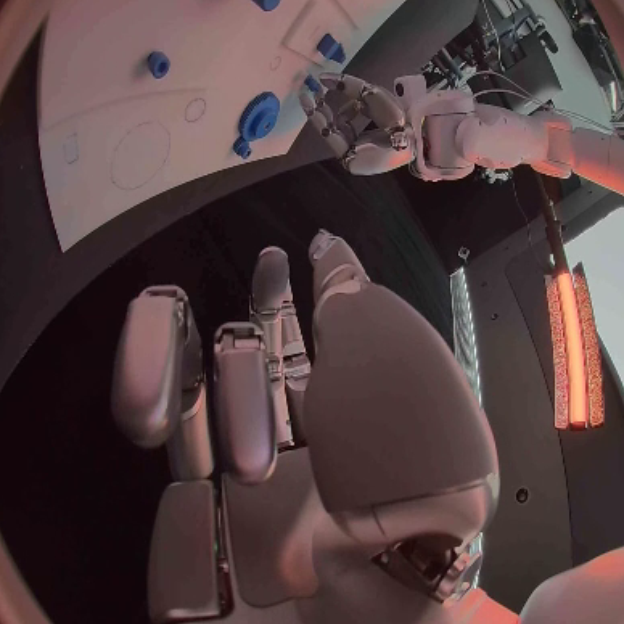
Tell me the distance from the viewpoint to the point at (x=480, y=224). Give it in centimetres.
approx. 232.2 centimetres
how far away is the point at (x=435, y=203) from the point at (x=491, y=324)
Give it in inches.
approx. 57.3 inches
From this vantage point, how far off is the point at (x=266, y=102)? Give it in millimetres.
approx. 215 millimetres
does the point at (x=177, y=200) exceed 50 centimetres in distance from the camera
no
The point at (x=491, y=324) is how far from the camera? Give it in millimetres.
approx. 1855 millimetres
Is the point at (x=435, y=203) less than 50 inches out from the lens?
no
